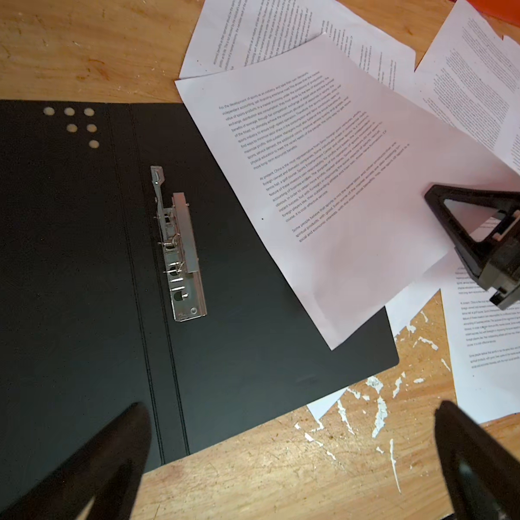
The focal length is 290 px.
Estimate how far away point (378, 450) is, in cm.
31.1
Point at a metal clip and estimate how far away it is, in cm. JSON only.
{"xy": [186, 298], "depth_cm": 26.9}
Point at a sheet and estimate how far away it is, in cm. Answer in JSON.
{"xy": [245, 31], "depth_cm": 35.0}
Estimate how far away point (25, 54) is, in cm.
26.0
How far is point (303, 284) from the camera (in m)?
0.315
